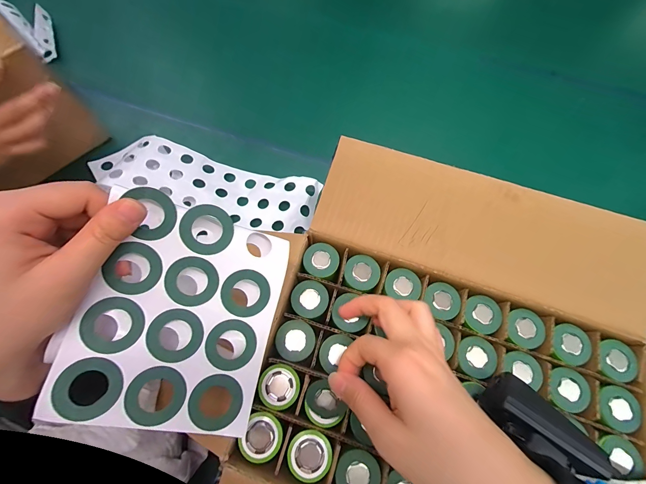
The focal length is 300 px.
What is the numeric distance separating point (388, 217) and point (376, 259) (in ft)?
0.130

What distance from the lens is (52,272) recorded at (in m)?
0.153

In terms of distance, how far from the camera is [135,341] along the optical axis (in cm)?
17.7

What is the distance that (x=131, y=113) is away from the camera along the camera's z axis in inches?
23.07

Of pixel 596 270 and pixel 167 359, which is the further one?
pixel 596 270

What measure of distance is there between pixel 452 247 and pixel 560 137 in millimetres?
521

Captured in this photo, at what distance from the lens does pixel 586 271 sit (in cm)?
25.4

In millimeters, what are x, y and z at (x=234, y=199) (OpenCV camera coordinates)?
(-134, -65, 457)

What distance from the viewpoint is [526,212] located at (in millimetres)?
262

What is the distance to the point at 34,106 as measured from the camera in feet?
1.146

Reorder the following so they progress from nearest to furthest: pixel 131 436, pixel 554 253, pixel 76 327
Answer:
pixel 76 327
pixel 131 436
pixel 554 253

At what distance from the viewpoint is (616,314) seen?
24.8 centimetres

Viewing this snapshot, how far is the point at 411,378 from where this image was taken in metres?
0.170

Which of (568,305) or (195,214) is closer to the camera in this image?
(195,214)

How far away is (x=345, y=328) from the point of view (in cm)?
25.5

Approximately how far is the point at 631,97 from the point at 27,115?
3.003ft

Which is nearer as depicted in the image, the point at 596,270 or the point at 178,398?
the point at 178,398

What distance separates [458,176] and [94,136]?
59.5 centimetres

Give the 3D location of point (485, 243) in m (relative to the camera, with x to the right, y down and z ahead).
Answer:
(0.143, 0.001, 0.265)

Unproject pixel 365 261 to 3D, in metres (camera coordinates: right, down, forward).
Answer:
(0.039, 0.018, 0.275)

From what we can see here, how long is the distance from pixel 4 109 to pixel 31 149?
0.052 meters

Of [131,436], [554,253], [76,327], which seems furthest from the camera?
[554,253]

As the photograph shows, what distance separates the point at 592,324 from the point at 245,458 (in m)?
0.298
